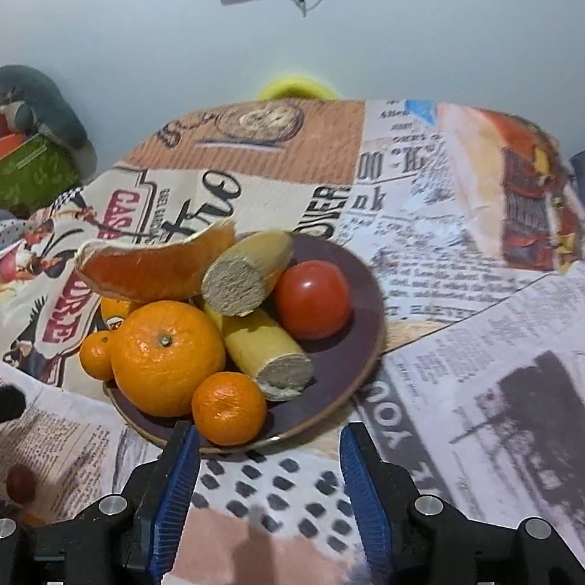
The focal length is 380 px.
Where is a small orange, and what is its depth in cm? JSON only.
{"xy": [228, 401], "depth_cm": 18.1}
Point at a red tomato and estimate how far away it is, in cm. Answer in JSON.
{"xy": [314, 303], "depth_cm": 21.9}
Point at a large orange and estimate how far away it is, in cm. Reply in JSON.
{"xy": [167, 348], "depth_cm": 19.3}
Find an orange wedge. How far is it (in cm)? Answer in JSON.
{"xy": [140, 273], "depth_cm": 20.1}
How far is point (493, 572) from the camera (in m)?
0.060
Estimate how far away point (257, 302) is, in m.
0.200
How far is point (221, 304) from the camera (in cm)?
20.3
